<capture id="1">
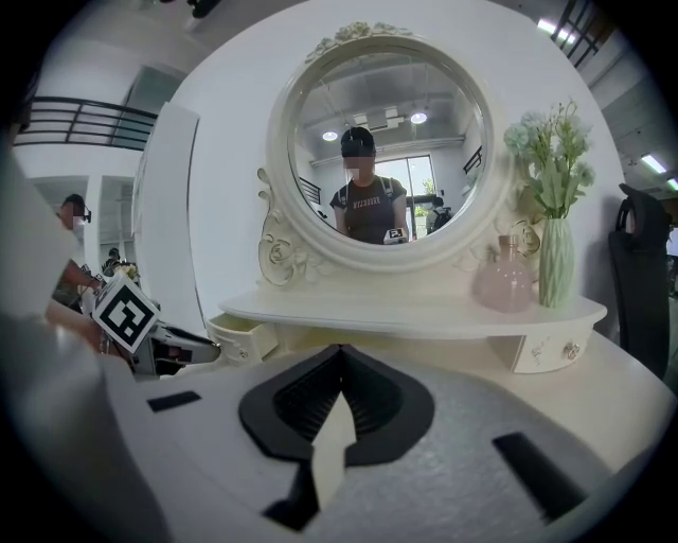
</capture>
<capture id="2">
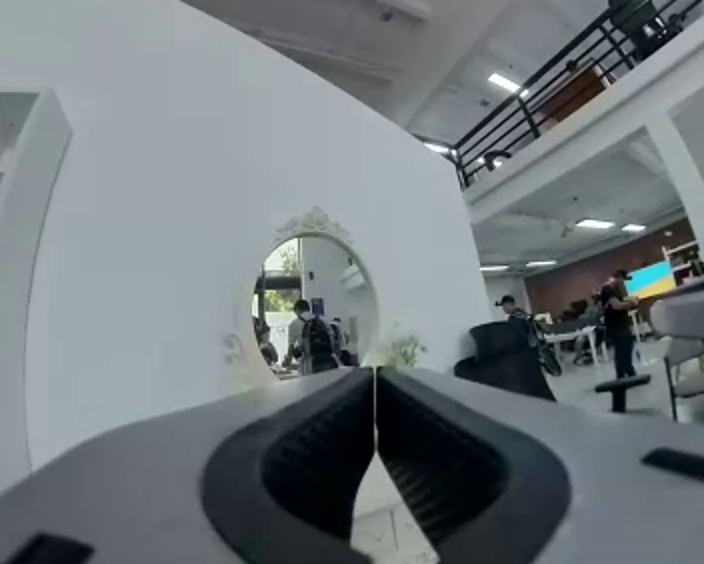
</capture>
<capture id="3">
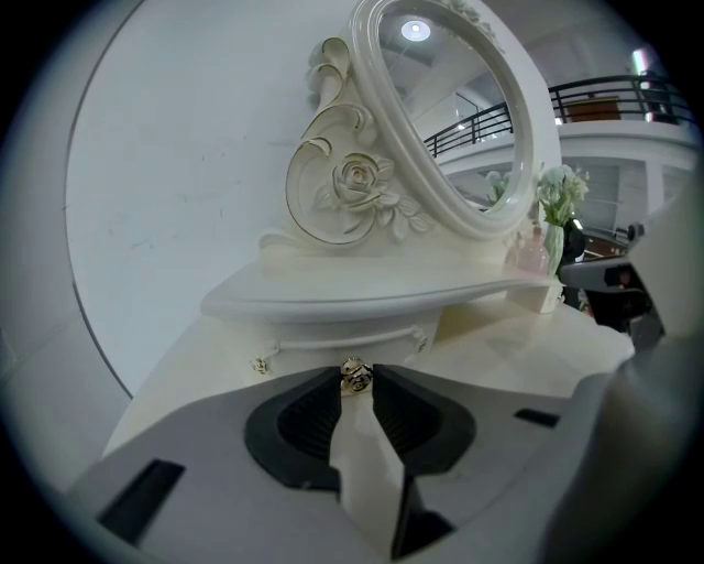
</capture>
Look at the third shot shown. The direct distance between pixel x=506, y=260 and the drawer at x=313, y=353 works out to 0.477 m.
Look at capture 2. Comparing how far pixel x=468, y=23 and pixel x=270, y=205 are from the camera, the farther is pixel x=468, y=23.
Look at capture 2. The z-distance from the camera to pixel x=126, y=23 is 0.962 m.
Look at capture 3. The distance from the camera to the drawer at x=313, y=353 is 0.111 m.
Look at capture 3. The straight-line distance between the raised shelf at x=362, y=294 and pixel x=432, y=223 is 0.211 m.
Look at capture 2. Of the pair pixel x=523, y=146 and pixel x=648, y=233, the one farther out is pixel x=648, y=233.
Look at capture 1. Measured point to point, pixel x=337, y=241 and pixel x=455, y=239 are 0.213 m apart.
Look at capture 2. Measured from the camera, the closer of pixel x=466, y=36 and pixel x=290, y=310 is pixel x=290, y=310.
